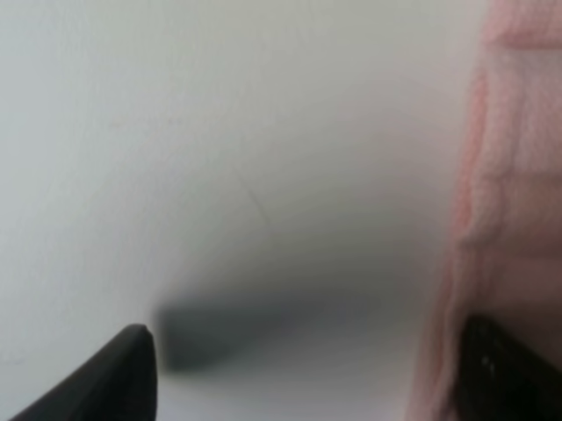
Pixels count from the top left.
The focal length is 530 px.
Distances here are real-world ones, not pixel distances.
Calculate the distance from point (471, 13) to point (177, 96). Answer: 53 mm
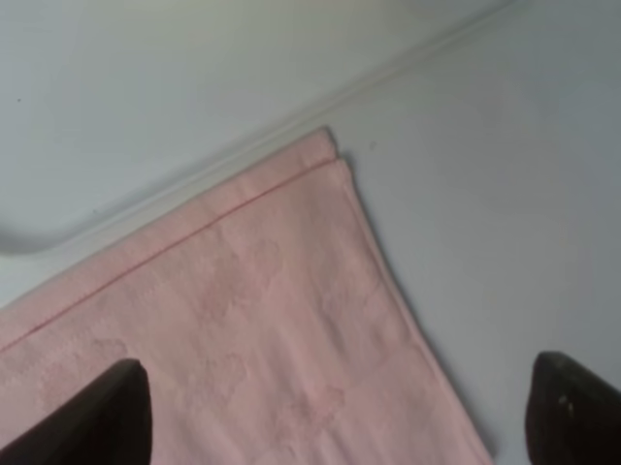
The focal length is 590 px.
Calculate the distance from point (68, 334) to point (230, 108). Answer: 130 mm
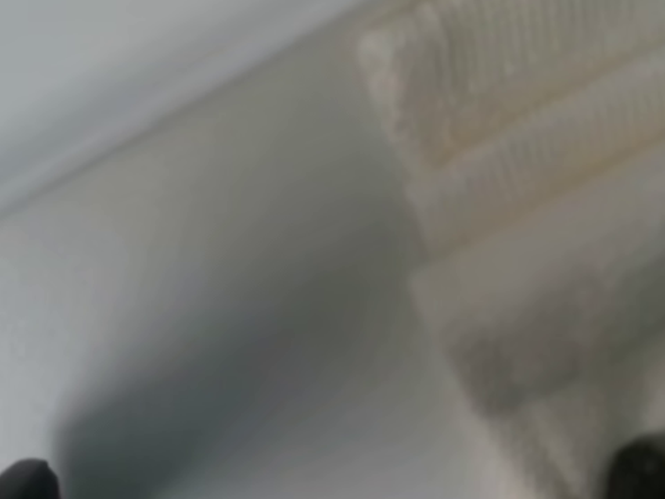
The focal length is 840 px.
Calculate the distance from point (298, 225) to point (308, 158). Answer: 9 mm
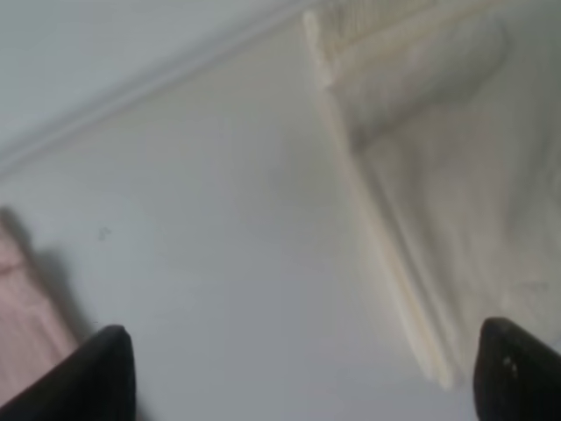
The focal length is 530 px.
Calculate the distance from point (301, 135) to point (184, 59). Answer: 43 mm
